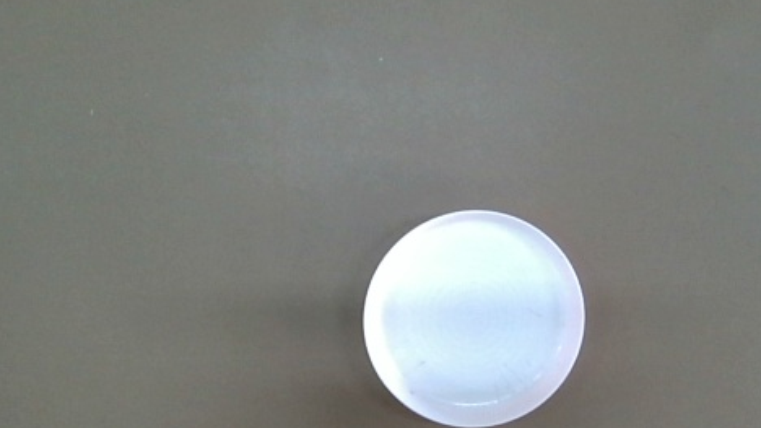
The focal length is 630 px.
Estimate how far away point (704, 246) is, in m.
0.54
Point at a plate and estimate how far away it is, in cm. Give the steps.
Location: (473, 306)
Endpoints: (396, 397), (551, 241)
Size in the image = sqrt((551 - 396)^2 + (397 - 241)^2) = 220 px
Physical size: about 18.5 cm
Depth = focal length * physical size / size in the image = 630 * 18.5 / 220 = 53.0 cm
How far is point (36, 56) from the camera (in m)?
0.51
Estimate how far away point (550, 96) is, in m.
0.52
